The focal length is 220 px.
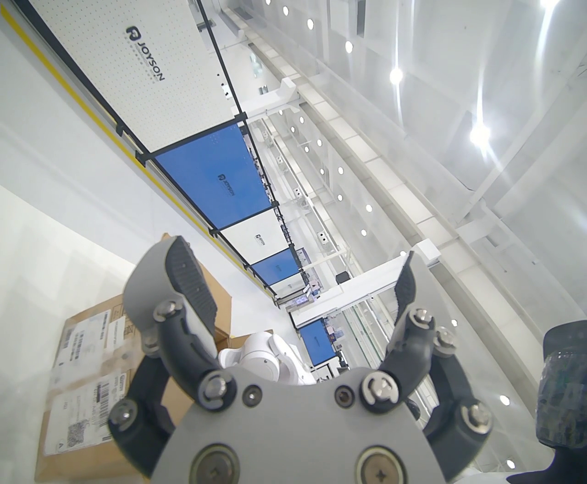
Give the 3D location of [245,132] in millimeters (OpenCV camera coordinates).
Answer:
(-590, -1196, 2353)

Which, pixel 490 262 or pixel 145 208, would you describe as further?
pixel 490 262

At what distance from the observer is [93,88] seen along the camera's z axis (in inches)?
63.18

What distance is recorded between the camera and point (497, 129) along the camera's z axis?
11.790 feet

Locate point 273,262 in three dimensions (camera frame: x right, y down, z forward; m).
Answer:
(-0.552, 0.433, 4.675)

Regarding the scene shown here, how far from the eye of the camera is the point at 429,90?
4365 millimetres

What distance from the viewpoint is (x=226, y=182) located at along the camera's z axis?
2788 millimetres

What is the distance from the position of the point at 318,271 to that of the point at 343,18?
683.2cm

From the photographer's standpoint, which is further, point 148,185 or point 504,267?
point 504,267

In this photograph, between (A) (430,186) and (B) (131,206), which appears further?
(A) (430,186)

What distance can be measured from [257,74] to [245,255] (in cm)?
722.4

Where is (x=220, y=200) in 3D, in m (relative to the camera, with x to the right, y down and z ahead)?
(-1.074, -0.578, 2.984)

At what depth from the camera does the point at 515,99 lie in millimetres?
3137

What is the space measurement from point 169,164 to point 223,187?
26.60 inches

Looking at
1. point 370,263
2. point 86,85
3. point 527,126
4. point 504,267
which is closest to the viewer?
point 86,85

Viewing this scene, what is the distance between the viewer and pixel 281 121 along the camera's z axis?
8.68 meters

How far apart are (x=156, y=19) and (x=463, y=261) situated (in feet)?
20.84

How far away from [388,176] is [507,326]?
174.96 inches

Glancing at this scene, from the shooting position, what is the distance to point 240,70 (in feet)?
25.16

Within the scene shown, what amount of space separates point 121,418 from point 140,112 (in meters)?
2.57

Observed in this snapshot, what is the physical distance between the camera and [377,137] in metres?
6.16

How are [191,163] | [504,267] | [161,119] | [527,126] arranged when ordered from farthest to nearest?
[504,267]
[527,126]
[191,163]
[161,119]

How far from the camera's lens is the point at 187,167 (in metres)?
2.45
